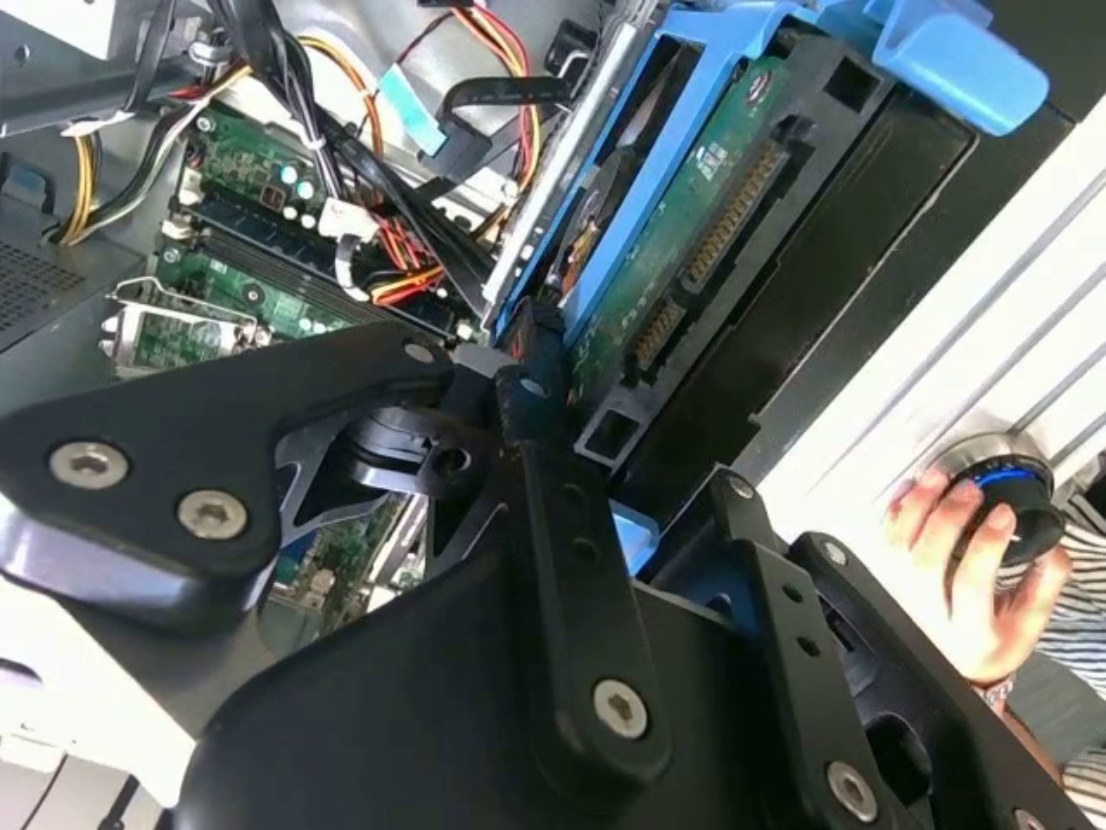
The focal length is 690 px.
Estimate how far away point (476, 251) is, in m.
0.28
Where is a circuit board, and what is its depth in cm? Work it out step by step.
Pixel: (700, 185)
Edge pixels: (587, 399), (784, 62)
Size in the image = sqrt((784 - 587)**2 + (399 - 62)**2) = 390 px
Actual size ~ 6.4 cm
Distance from the camera = focal length * actual size / size in the image = 690 * 6.4 / 390 = 11.3 cm
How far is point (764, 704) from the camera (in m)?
0.07
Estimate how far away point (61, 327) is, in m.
0.30
